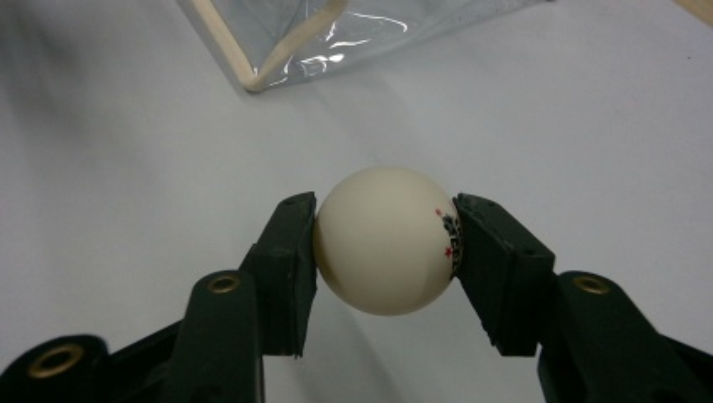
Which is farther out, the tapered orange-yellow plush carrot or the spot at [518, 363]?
No tapered orange-yellow plush carrot in view, so I can't say.

